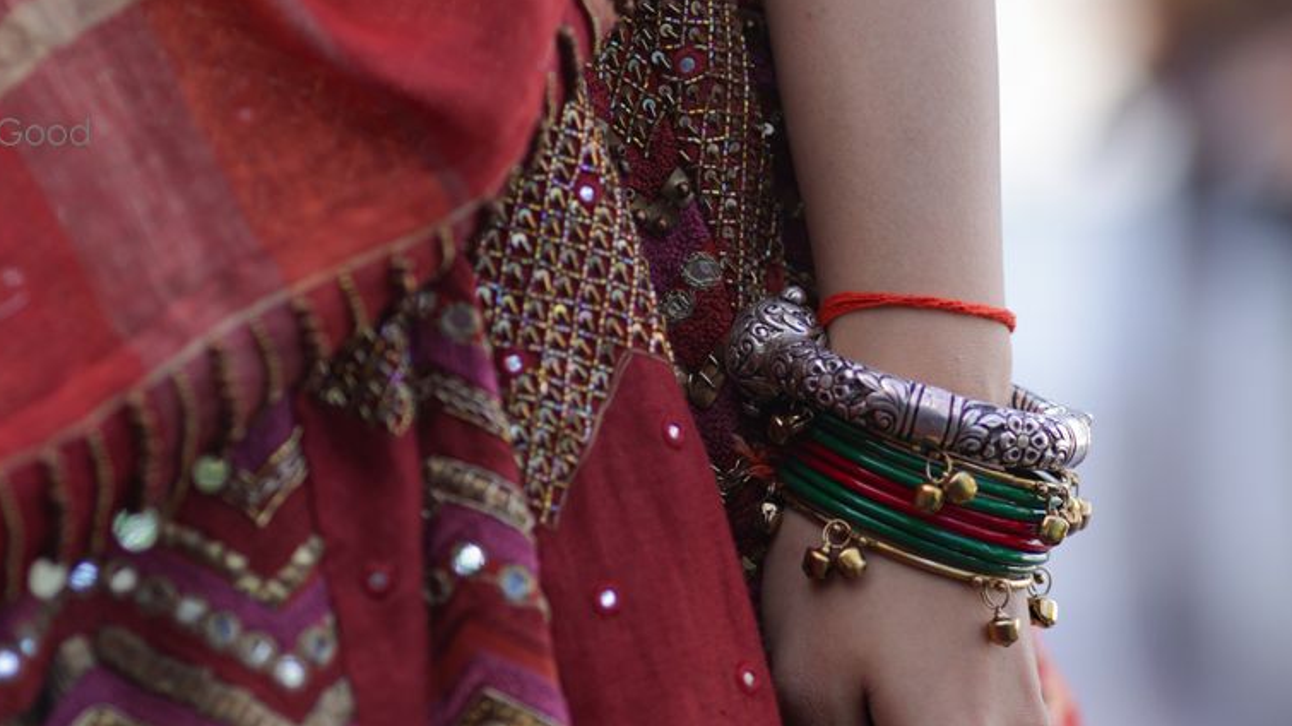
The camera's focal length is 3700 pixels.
Along its longest axis, the green bangle at x=902, y=519 measures 6.3 centimeters.
From the viewpoint of this photo, the green bangle at x=902, y=519 is 86.7 centimeters away.
Along the camera's viewing axis, the engraved silver bangle at x=887, y=399 is 86.8 centimeters out.
From where the picture was taken, the gold bangle at x=988, y=584 is about 86.8 centimeters away.
